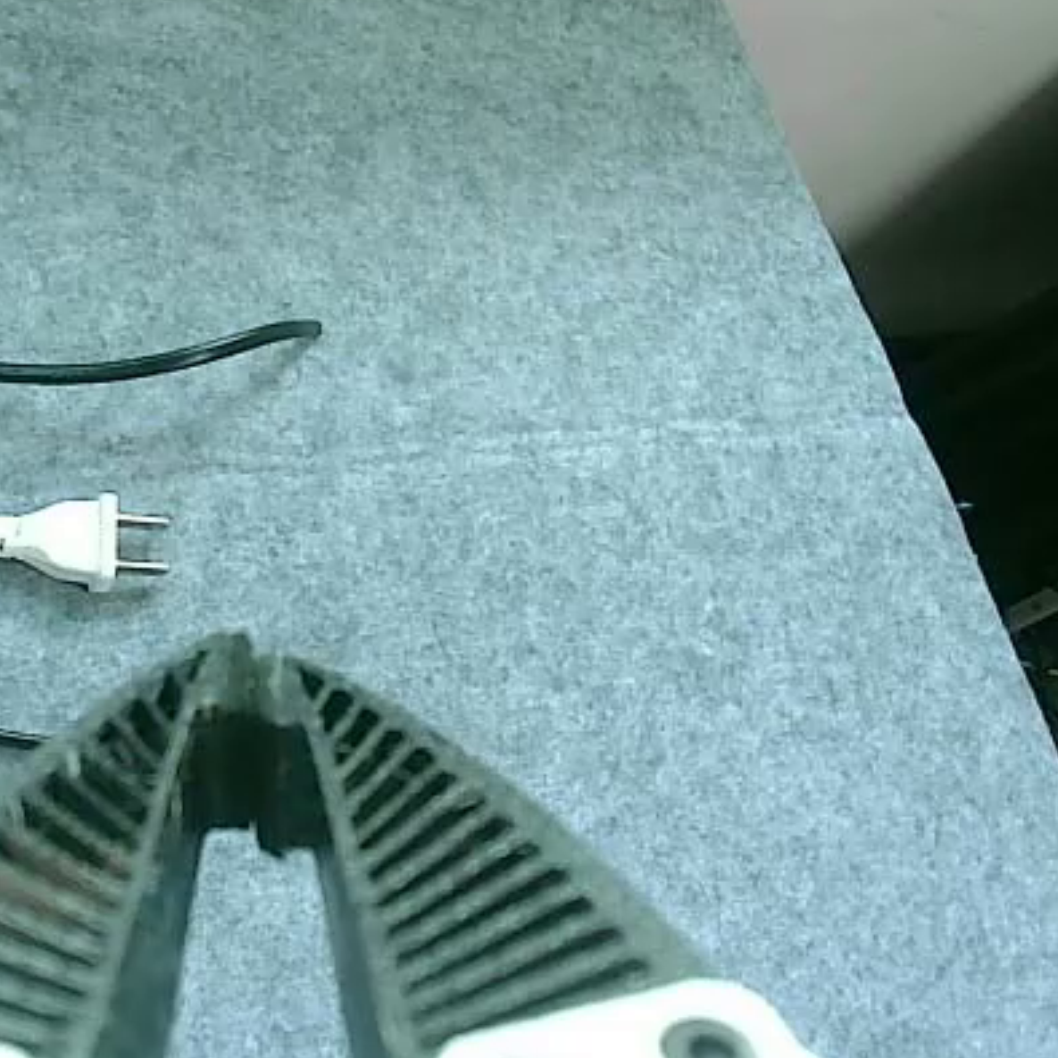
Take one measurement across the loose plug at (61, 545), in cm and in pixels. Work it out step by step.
True span ~ 2.0 cm
Opposite edges: (61, 502), (61, 582)
Apparent span = 582 - 502 = 80 px
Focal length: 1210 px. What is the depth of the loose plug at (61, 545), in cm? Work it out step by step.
Distance from the camera = focal length * true span / apparent span = 1210 * 2.0 / 80 = 30.2 cm
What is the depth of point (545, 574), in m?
0.378
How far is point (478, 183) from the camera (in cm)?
43.4
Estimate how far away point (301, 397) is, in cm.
36.5
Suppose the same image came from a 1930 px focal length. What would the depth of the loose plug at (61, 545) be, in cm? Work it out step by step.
Distance from the camera = focal length * true span / apparent span = 1930 * 2.0 / 80 = 48.2 cm
